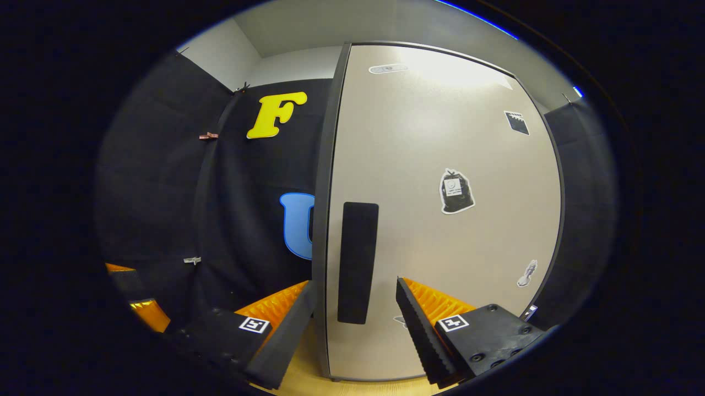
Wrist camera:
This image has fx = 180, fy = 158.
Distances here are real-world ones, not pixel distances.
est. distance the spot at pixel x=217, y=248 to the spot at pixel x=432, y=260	0.85 metres.
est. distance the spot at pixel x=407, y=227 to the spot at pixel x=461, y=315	0.11 metres.
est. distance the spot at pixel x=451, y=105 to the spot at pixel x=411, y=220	0.17 metres.
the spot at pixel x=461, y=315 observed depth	0.06 metres.
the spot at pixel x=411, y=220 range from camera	0.17 metres.
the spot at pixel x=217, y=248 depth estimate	0.60 metres.
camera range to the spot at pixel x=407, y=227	0.17 metres.
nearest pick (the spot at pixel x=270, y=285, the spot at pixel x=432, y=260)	The spot at pixel x=432, y=260.
